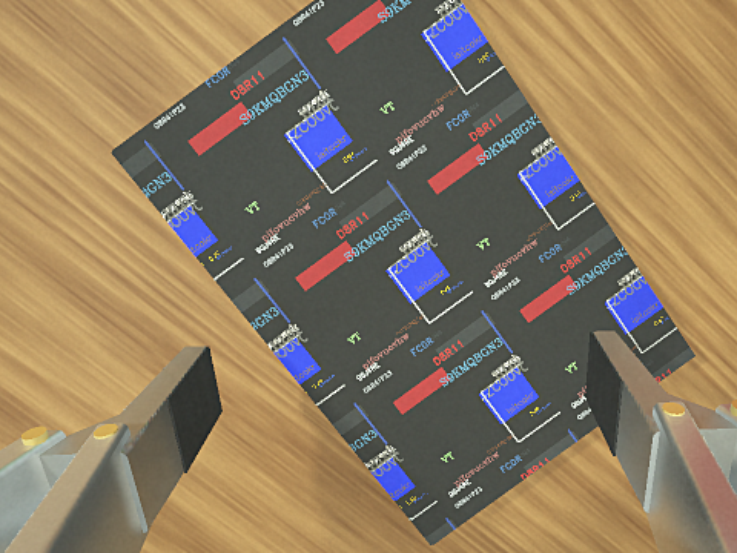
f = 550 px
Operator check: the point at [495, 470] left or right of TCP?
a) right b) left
a
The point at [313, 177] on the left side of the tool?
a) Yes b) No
a
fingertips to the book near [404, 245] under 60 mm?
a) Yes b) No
a
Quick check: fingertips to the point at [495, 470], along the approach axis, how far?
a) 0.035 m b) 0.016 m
b
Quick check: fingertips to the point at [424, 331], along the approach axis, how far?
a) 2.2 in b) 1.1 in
b
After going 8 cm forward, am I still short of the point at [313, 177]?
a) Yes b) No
b
